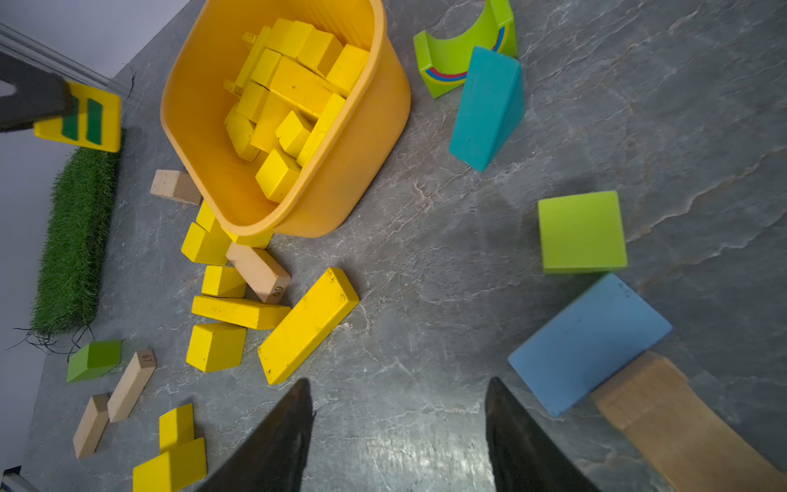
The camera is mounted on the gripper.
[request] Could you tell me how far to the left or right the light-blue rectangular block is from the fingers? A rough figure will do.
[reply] Lining my fingers up with the light-blue rectangular block takes a sideways move of 3 inches right.
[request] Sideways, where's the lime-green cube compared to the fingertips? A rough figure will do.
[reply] I need to move sideways to line up with the lime-green cube, and the move is 3 inches right.
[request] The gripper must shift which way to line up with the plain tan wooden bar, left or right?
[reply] For alignment with the plain tan wooden bar, the direction of travel is left.
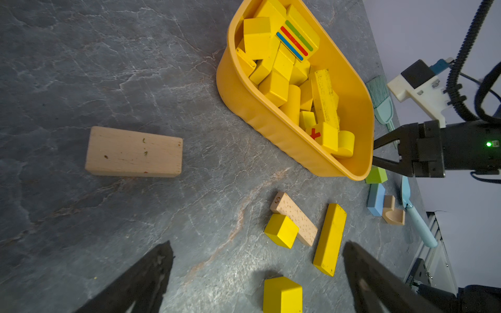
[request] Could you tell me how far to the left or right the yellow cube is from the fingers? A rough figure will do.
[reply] Lining my fingers up with the yellow cube takes a sideways move of 1 inch right.
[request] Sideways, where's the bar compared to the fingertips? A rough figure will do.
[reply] I need to move sideways to line up with the bar, and the move is 4 inches right.
